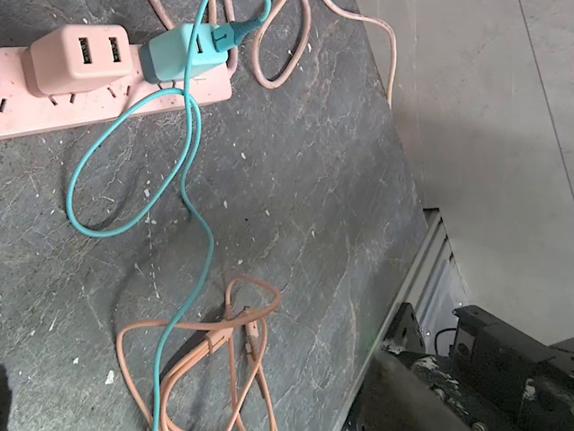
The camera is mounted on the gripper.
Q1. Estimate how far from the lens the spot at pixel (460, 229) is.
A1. roughly 32.5 inches

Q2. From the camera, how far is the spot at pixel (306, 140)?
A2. roughly 19.7 inches

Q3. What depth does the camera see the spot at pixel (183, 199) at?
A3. roughly 13.2 inches

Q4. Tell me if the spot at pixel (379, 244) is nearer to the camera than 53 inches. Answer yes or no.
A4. yes

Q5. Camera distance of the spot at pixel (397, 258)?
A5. roughly 26.1 inches

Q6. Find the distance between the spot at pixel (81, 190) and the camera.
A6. roughly 10.3 inches

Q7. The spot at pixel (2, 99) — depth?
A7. roughly 7.8 inches

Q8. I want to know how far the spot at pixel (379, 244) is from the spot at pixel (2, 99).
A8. roughly 19.7 inches

